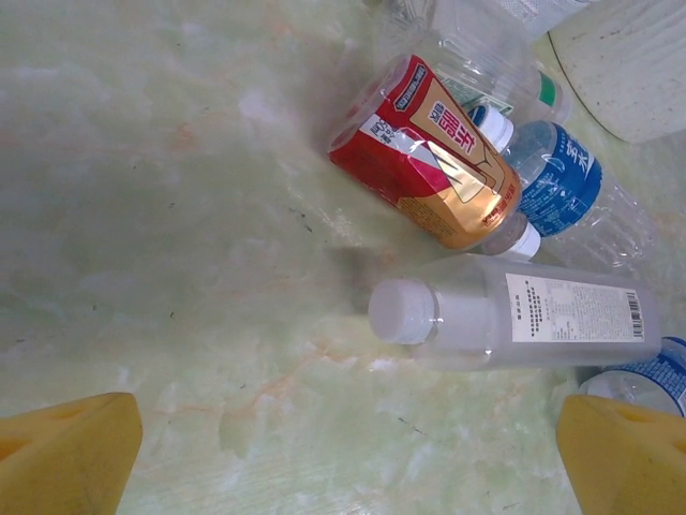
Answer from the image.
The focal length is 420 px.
Question: Answer true or false: the white-capped bottle at pixel column 473, row 311 is to the left of the blue-labelled bottle at pixel column 594, row 227.
Answer: true

Question: To get the blue-labelled bottle at pixel column 594, row 227 sliding away from the white-capped bottle at pixel column 473, row 311, which side of it do I hit, left or right, camera view?
Answer: left

Question: Cropping slivers off the image's upper edge, which object is lost sooner, the blue-labelled bottle at pixel column 594, row 227 or the white-capped bottle at pixel column 473, row 311?
Answer: the blue-labelled bottle

